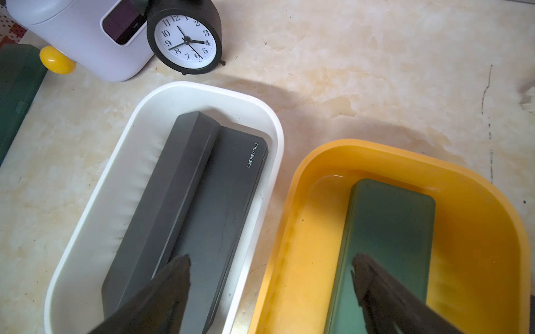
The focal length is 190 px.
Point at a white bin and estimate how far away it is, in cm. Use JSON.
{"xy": [73, 303], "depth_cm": 16.8}
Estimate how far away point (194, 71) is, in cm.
27.0
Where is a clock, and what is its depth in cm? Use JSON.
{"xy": [182, 22], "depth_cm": 21.6}
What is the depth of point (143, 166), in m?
0.214
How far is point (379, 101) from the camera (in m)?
0.235
